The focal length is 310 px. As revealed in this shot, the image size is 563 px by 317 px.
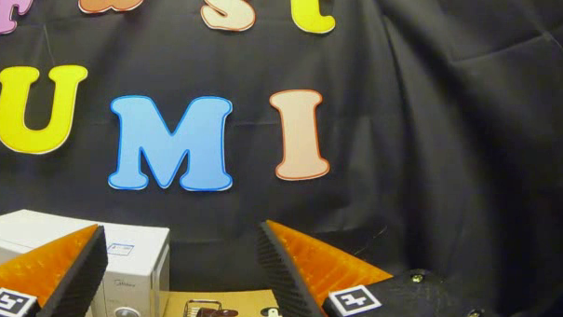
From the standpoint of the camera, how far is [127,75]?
733mm

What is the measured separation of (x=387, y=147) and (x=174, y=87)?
0.671m

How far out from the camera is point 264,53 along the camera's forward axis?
0.863 metres

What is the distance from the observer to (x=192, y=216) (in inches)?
30.81

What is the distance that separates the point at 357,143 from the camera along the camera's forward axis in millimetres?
908

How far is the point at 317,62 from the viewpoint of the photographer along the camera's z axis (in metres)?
0.908

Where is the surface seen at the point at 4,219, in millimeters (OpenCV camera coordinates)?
(-591, 203, 449)

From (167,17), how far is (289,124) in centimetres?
53.4

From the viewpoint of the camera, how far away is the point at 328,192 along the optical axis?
89.2cm

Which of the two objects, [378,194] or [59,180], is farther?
[378,194]

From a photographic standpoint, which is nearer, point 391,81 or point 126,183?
point 126,183

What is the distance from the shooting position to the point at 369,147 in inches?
35.62

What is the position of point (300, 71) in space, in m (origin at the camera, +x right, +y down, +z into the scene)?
(0.067, -0.297, 0.891)

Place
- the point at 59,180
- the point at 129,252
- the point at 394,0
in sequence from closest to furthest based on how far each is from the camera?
the point at 129,252
the point at 59,180
the point at 394,0

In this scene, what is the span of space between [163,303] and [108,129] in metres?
0.543

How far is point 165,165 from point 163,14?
0.533 m

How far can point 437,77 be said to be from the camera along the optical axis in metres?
0.754

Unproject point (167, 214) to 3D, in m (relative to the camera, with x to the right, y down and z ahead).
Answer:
(-0.296, 0.183, 0.763)

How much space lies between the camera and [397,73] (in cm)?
88.8

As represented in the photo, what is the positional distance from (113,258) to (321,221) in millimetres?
598

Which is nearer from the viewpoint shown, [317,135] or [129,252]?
[129,252]

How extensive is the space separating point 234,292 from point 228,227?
222 millimetres

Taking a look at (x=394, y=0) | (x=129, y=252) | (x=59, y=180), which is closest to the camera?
(x=129, y=252)
